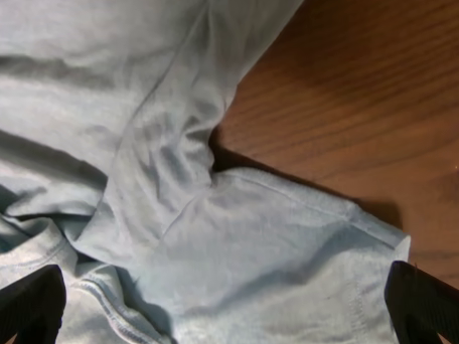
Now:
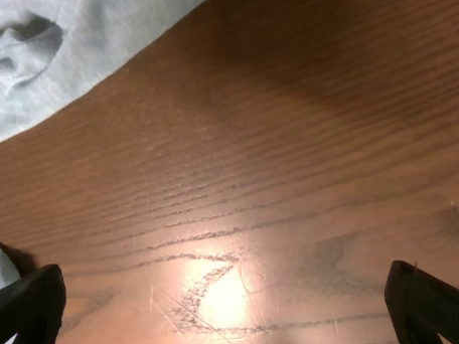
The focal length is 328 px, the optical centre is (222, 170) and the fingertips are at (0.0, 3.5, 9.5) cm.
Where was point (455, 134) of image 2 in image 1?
out of view
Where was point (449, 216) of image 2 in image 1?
[453, 181]
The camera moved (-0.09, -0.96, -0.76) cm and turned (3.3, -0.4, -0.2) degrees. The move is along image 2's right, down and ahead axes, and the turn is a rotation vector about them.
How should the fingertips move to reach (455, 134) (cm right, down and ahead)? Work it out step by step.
Match in image 1: out of view, so can't triangulate
Depth by eye ≈ 17.7 cm
Right of the camera = (x − centre x) × depth ÷ focal length = (455 − 222) × 17.7 ÷ 328 = 12.6 cm
Down from the camera = (y − centre y) × depth ÷ focal length = (134 − 170) × 17.7 ÷ 328 = -1.9 cm
From the fingertips = (right, down, depth) − fingertips = (12.6, -1.9, 17.7) − (0.0, 3.5, 9.5) = (12.6, -5.4, 8.2) cm
Would the fingertips close on that exact spot? no
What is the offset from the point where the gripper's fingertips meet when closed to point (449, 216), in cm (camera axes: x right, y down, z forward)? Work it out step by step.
Match in image 1: (453, 181)
Lens distortion: small
With the camera's turn undone = (453, 181) rotated by (-3.3, 0.4, 0.2) degrees = (457, 201)
Parallax in y = 201 − 216 = -15 px
Pixels from centre = 201 − 170 = 31 px
Depth = (focal length × move down − pixels from centre × move ahead) ÷ parallax = (328 × (-0.96) − 31 × (-0.76)) ÷ (-15) = (-314.88 − (-23.56)) ÷ (-15) = -291.32 ÷ (-15) = 19.4 cm
Right of the camera ≈ 13.6 cm
Down from the camera ≈ 2.8 cm
From the fingertips = (right, down, depth) − fingertips = (13.6, 2.8, 19.4) − (0.0, 3.5, 9.5) = (13.6, -0.7, 9.9) cm
Would the fingertips close on that exact spot? no
